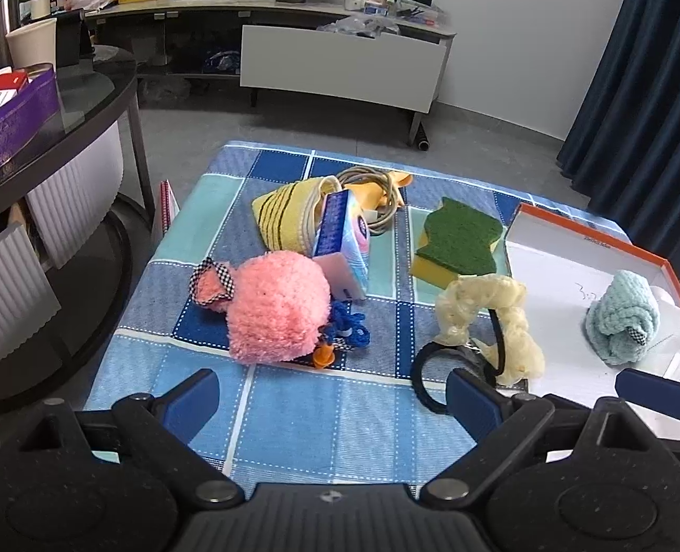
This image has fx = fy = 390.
Looking at this photo, would you say the point at (516,181) is nearer to the camera than the point at (403,451)? Reply YES or NO.
Answer: NO.
Compute the norm of the vector from the point at (163,167) to the point at (153,220). [mm] Reply in plain English.
Answer: I'd say 365 mm.
Locate a pink plush and estimate the distance from the camera (mm).
Answer: (278,315), 217 mm
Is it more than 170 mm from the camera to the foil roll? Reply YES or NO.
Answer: I can't answer that: there isn't a foil roll in the photo.
